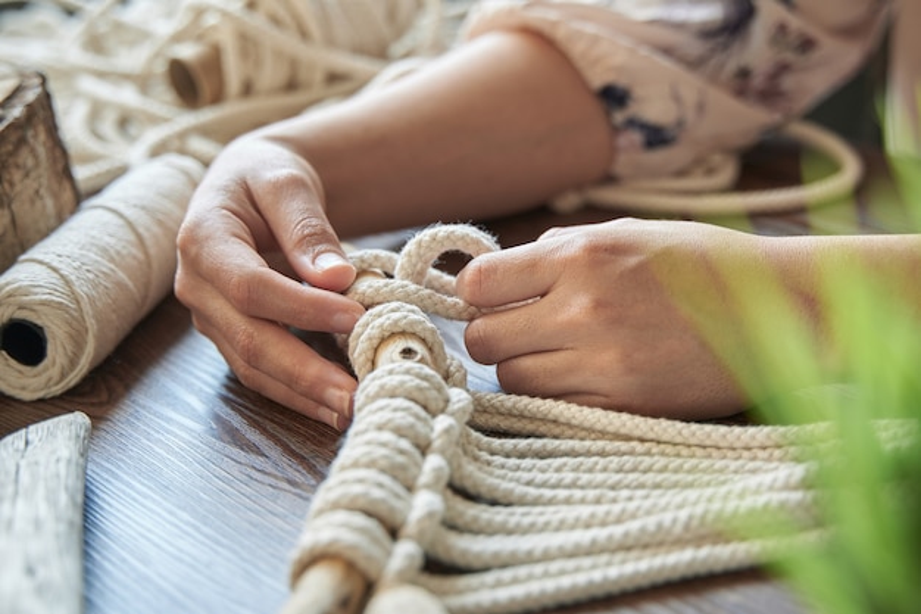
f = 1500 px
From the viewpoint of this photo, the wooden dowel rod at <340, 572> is 521 mm away.
